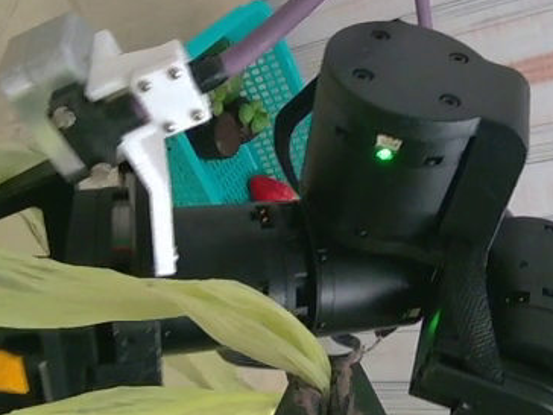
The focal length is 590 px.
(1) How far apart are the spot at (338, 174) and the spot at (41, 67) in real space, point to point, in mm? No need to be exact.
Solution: around 92 mm
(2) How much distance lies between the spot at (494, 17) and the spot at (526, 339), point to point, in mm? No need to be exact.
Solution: around 672 mm
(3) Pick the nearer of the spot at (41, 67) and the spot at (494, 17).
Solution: the spot at (41, 67)
